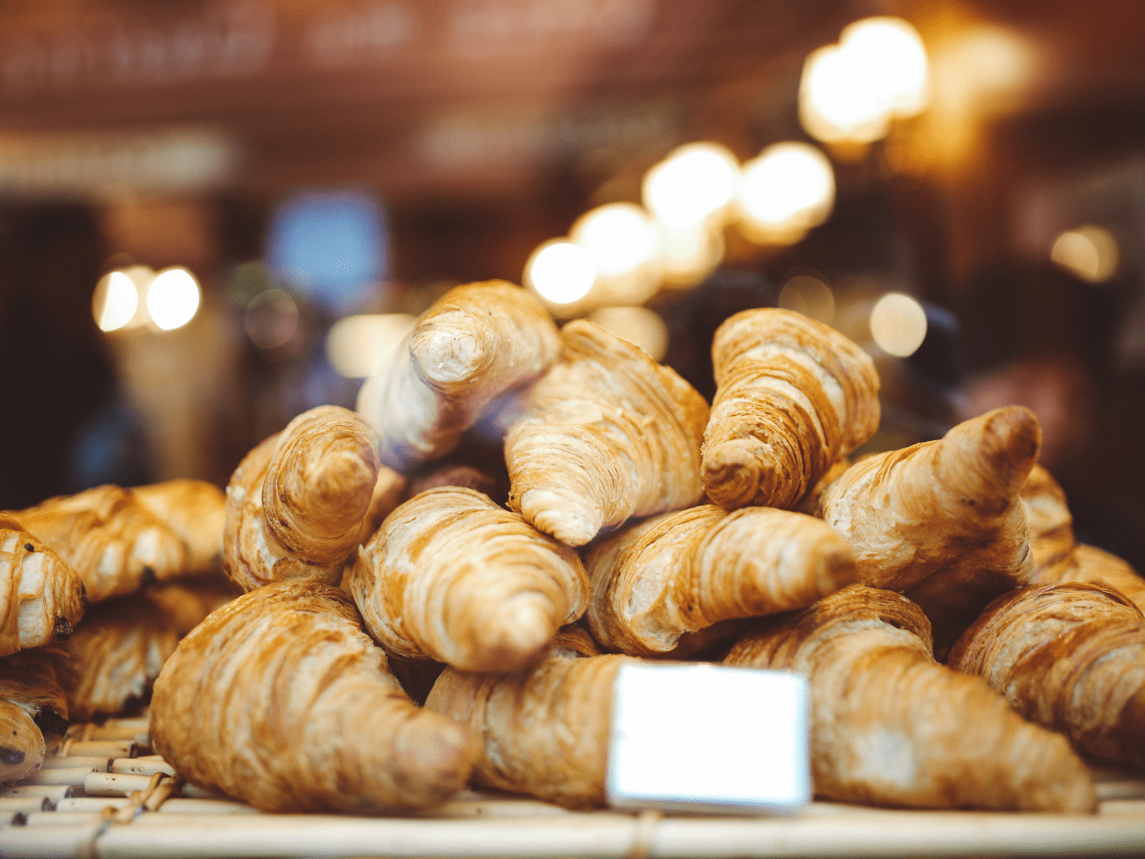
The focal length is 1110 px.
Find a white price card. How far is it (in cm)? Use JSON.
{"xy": [708, 739], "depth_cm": 36.6}
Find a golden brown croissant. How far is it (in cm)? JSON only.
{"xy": [910, 713], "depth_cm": 36.1}
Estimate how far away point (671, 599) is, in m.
0.408
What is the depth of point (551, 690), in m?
0.389
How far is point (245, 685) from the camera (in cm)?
38.8
